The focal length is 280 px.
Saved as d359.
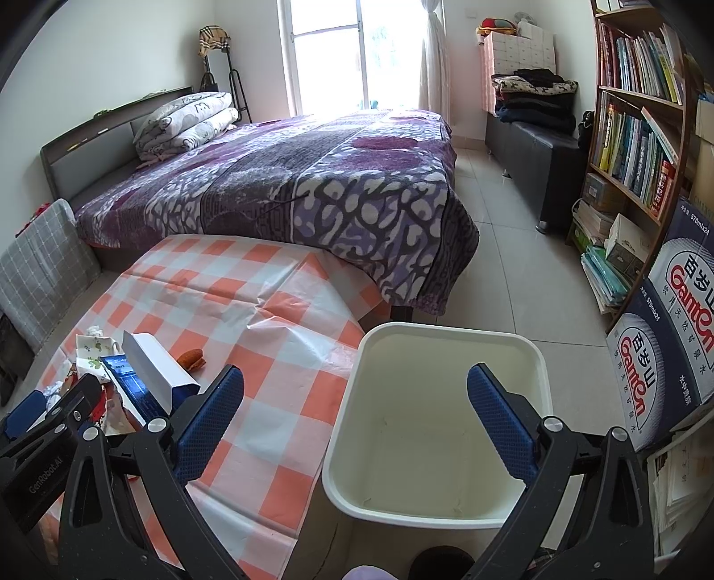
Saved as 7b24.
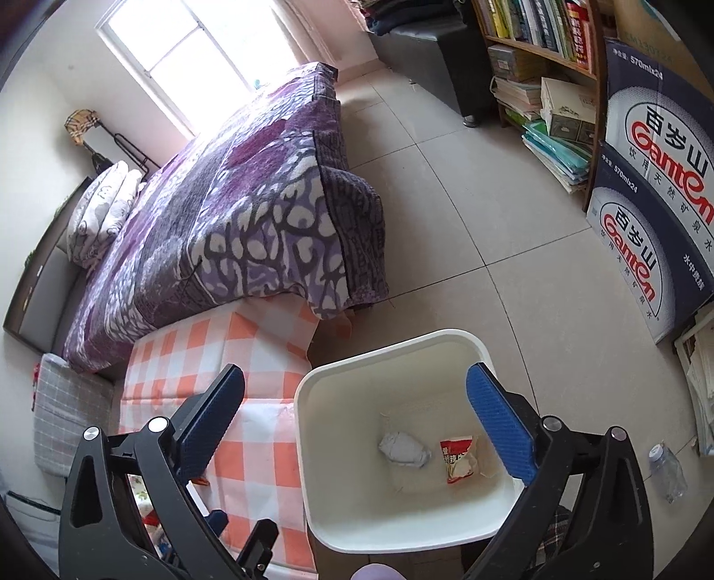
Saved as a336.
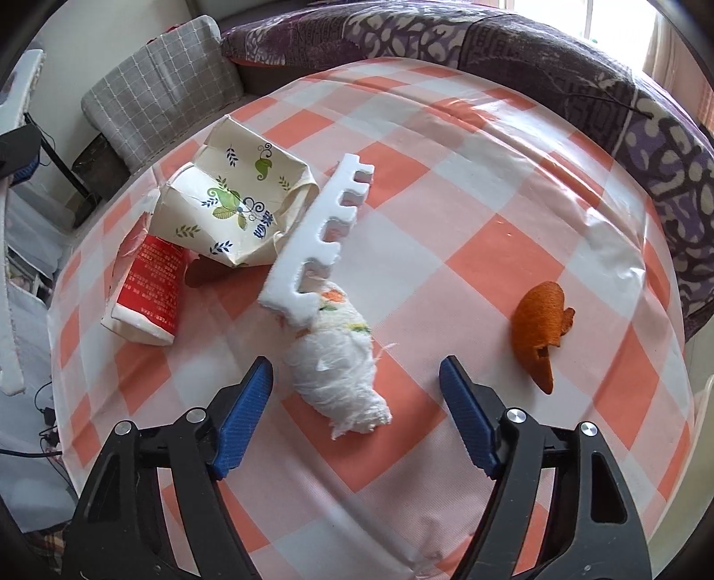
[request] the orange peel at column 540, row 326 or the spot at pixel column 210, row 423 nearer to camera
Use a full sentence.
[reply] Between the orange peel at column 540, row 326 and the spot at pixel column 210, row 423, the one closer to the camera is the spot at pixel column 210, row 423.
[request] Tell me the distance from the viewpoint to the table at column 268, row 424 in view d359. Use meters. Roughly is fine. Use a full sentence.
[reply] The depth at the table at column 268, row 424 in view d359 is 0.25 m.
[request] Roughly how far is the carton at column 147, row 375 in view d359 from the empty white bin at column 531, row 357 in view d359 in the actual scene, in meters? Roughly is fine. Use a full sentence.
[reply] The carton at column 147, row 375 in view d359 and the empty white bin at column 531, row 357 in view d359 sit about 0.45 m from each other.
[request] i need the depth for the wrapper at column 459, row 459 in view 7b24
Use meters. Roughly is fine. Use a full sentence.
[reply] The z-distance from the camera to the wrapper at column 459, row 459 in view 7b24 is 0.36 m.
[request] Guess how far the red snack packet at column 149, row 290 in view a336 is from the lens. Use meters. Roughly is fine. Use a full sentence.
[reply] The red snack packet at column 149, row 290 in view a336 is at a depth of 0.13 m.
